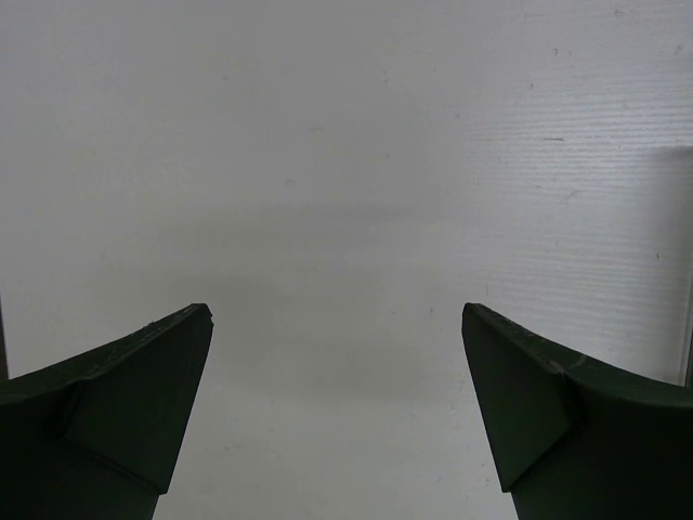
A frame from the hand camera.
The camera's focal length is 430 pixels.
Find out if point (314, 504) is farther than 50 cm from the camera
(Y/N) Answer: N
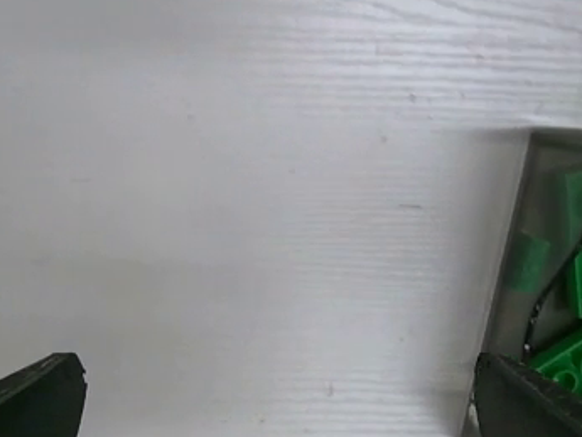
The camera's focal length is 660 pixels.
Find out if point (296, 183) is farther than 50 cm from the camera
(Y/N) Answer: N
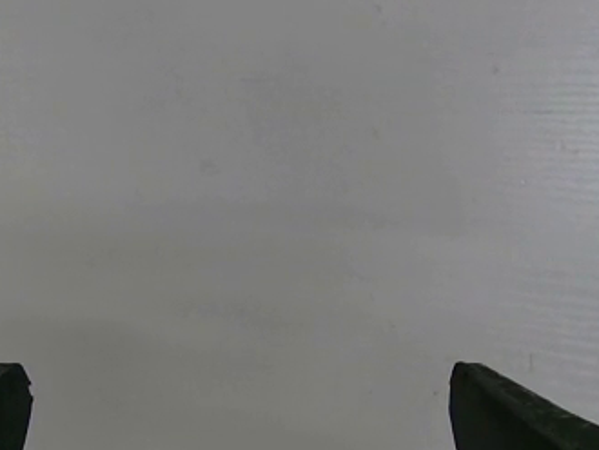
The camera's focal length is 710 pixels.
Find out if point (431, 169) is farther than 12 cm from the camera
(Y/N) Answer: Y
